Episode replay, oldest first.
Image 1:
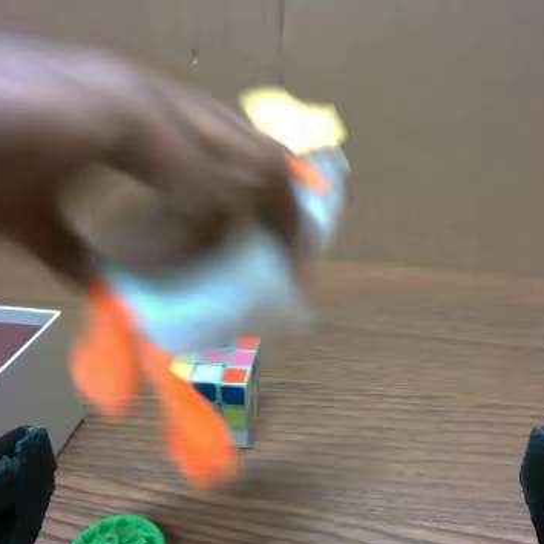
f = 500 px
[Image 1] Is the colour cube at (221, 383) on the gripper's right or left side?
left

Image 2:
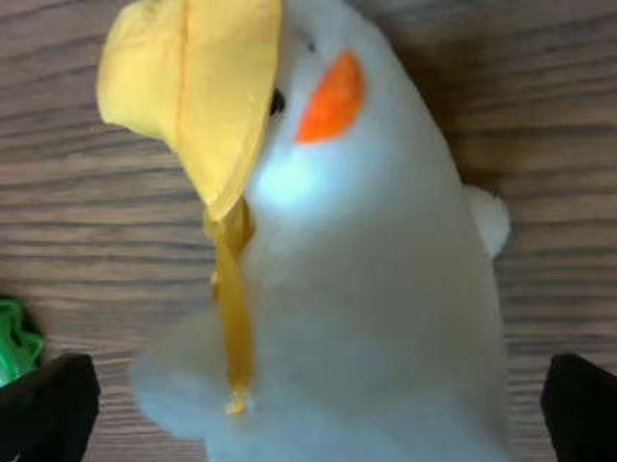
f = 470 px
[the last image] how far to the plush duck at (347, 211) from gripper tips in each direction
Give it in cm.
0.6 centimeters to the right / 3.5 centimeters up / 0.5 centimeters forward

